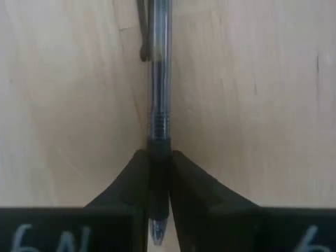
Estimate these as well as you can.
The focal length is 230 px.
Operator: what's the side-to-side gap from the fingers to the black pen at 159,70
Robot: 0.003 m to the left, roughly.
Operator: Please tell me the depth of the black pen at 159,70 as seen from the camera.
Robot: It's roughly 0.081 m from the lens.
Operator: I'm the arm. In my wrist camera, how far is the black pen at 159,70 above or below where I'm pointing?
Robot: Moving 0.046 m up aligns it.
